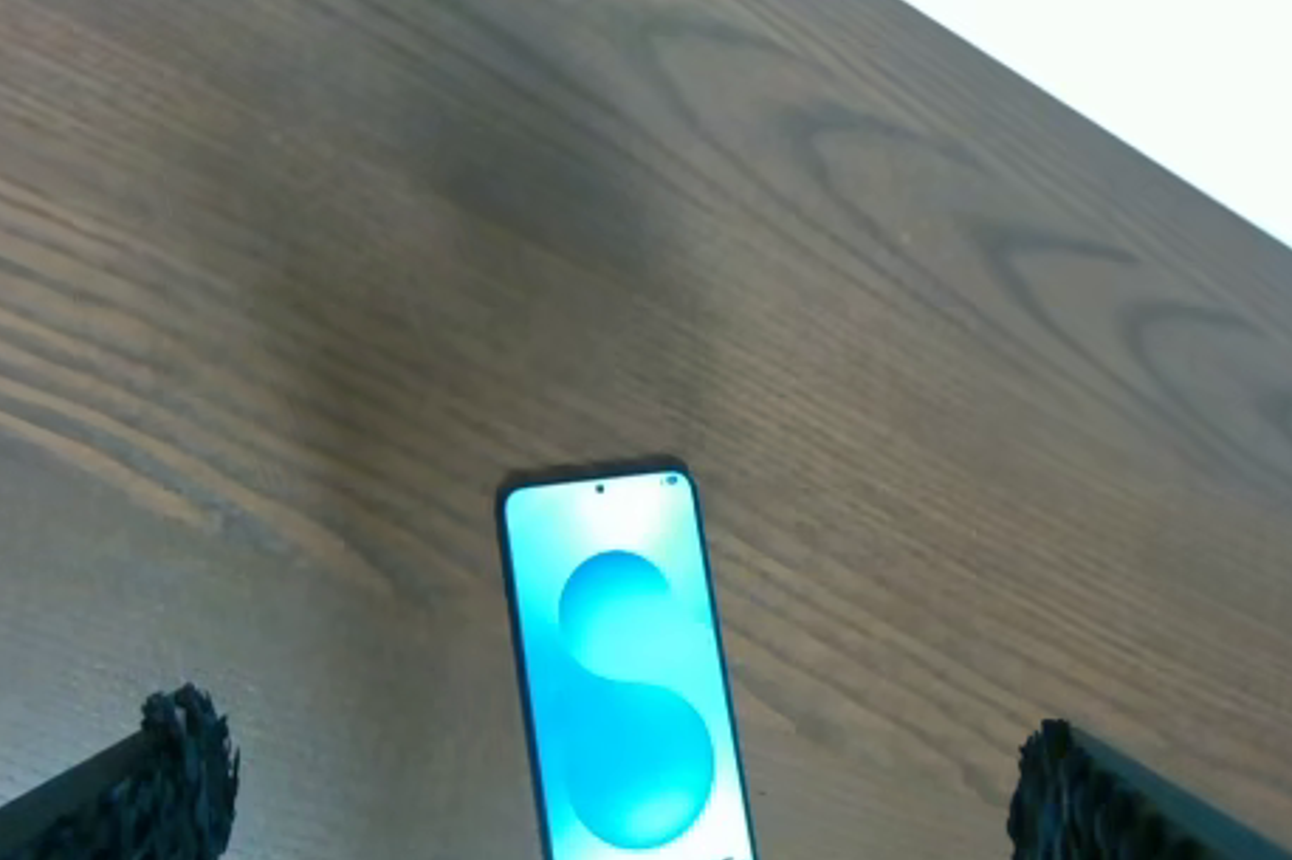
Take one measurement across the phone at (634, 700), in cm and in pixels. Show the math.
Real size ≈ 7.3 cm
Edges: (524, 717), (725, 687)
Size in pixels = √((725 − 524)² + (717 − 687)²) = 203 px
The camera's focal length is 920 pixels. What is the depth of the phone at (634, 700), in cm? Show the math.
Depth = focal length × real size / size in pixels = 920 × 7.3 / 203 = 33.1 cm
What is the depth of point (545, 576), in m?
0.318
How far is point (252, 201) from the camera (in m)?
0.316
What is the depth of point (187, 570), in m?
0.285
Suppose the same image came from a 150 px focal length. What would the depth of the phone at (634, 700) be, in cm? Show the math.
Depth = focal length × real size / size in pixels = 150 × 7.3 / 203 = 5.4 cm
